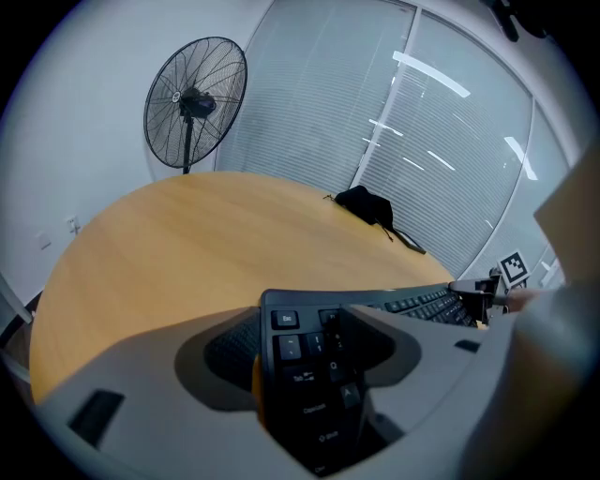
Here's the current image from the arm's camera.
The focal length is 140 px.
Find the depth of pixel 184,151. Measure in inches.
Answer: ~22.4 in
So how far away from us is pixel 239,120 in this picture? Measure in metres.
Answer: ~0.687 m
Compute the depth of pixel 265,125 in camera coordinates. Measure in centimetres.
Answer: ~67.4 cm
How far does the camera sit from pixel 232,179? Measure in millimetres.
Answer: ~423 mm
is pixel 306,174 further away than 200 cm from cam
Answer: no
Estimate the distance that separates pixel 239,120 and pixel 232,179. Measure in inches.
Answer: ~25.2 in
